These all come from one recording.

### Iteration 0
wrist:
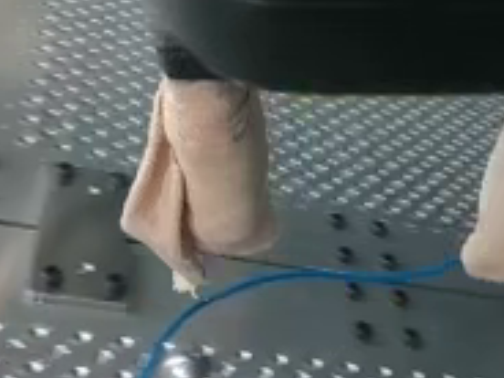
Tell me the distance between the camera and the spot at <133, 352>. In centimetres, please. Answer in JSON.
{"estimate_cm": 41.4}
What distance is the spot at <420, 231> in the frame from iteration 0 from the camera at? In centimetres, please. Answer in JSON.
{"estimate_cm": 55.7}

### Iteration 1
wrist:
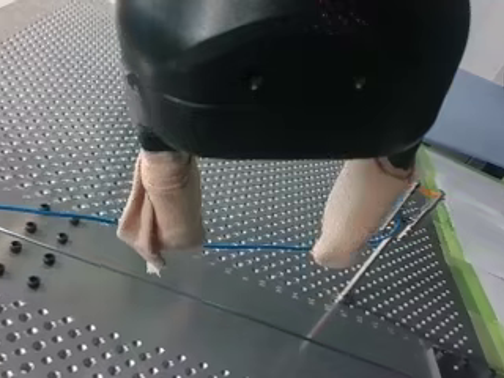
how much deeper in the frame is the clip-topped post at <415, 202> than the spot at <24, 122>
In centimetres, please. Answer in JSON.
{"estimate_cm": 27.9}
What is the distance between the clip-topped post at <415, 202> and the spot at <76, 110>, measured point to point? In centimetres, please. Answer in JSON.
{"estimate_cm": 57.6}
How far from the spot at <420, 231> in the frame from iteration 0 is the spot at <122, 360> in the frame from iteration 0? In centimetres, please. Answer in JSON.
{"estimate_cm": 23.6}
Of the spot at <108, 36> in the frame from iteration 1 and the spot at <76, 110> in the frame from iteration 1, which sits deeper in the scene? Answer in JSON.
{"estimate": "spot at <108, 36> in the frame from iteration 1"}
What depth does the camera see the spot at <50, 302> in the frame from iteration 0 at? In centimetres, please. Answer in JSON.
{"estimate_cm": 42.1}
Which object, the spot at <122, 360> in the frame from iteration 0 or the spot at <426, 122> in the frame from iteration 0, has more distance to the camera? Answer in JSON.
{"estimate": "spot at <426, 122> in the frame from iteration 0"}
